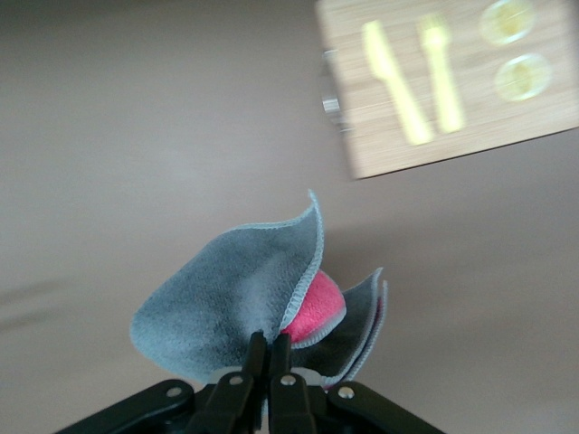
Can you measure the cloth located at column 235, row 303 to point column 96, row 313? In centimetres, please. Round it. I get 40 cm.
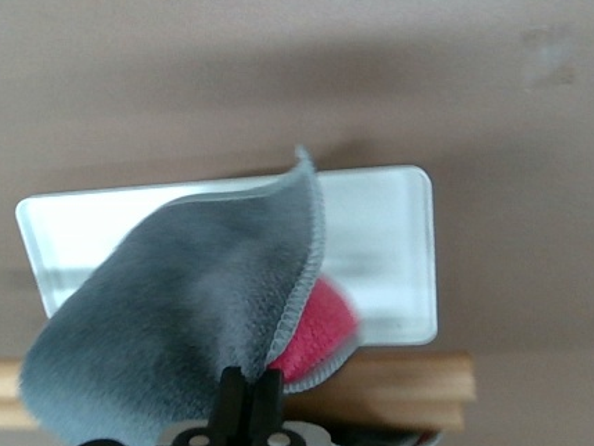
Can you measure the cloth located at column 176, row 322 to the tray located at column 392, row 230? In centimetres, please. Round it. I get 16 cm.
